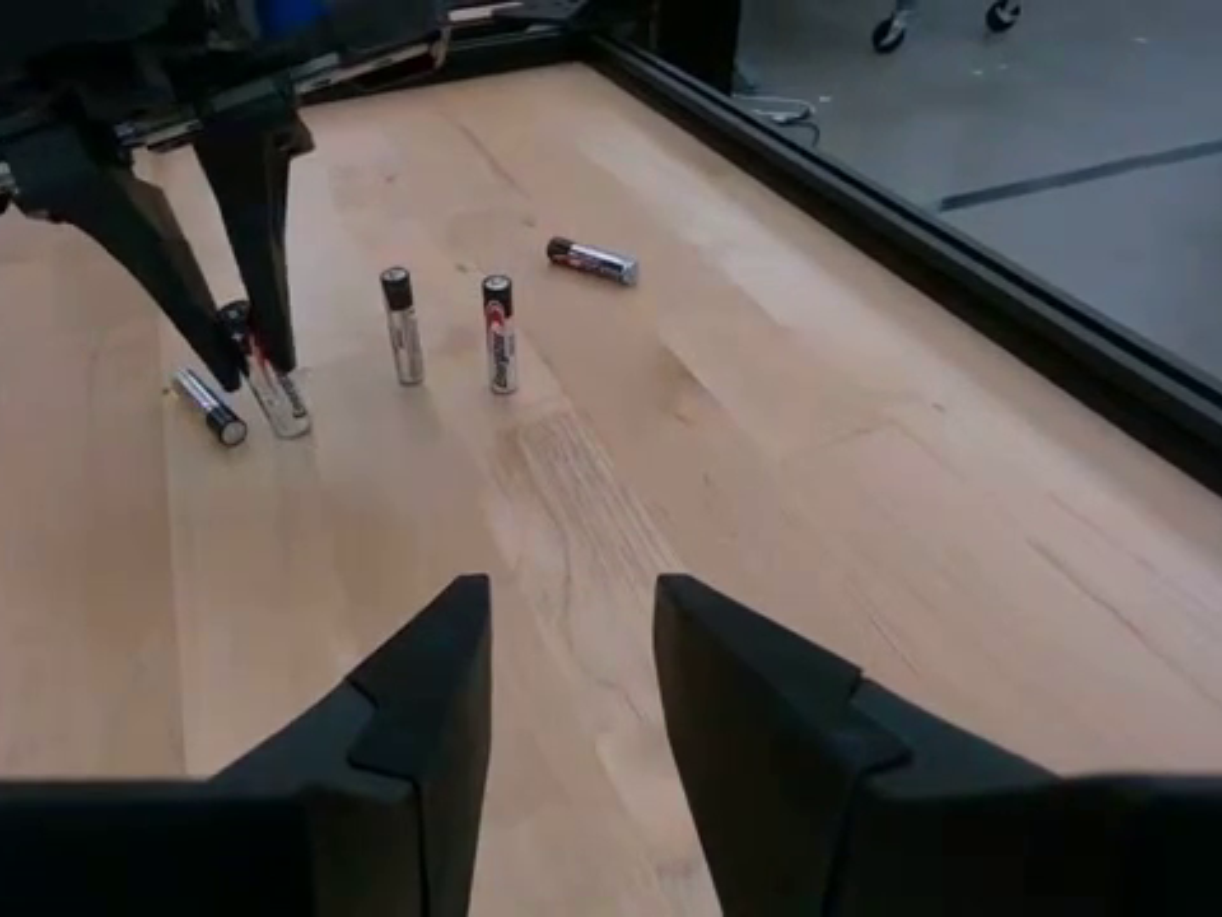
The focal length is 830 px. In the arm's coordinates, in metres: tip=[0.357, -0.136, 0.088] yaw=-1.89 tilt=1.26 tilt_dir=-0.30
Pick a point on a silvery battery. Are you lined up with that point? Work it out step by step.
Silvery battery: pixel (395, 278)
Going straight down, the gripper lands at: (579, 905)
Offset right in the picture ~ -0.049 m
Offset up in the picture ~ 0.182 m
Picture right, in the arm's axes = (cos(yaw), sin(yaw)) = (cos(-1.89), sin(-1.89)) = (-0.314, -0.949)
Picture up, in the arm's axes = (-sin(yaw), cos(yaw)) = (0.949, -0.314)
Move = offset right * picture right + offset up * picture up = -0.049 * (-0.314, -0.949) + 0.182 * (0.949, -0.314) = (0.188, -0.011) m
New position = tip + move = (0.357, -0.136) + (0.188, -0.011) = (0.545, -0.147) m
Distance to move = sqrt(0.188**2 + (-0.011)**2) = 0.188 m
Lined up (within 0.02 m)? 0.188 >= 0.02, so no
